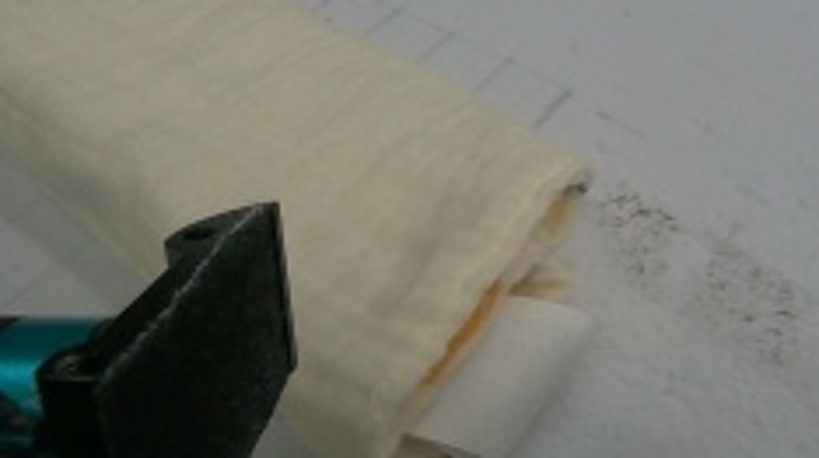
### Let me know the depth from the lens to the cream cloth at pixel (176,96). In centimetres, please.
16.2 centimetres

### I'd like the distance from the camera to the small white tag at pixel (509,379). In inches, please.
5.4 inches

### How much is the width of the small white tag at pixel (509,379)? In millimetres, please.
17 millimetres

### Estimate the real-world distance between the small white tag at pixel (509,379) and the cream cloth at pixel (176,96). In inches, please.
3.7 inches

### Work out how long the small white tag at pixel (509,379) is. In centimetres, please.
3.4 centimetres

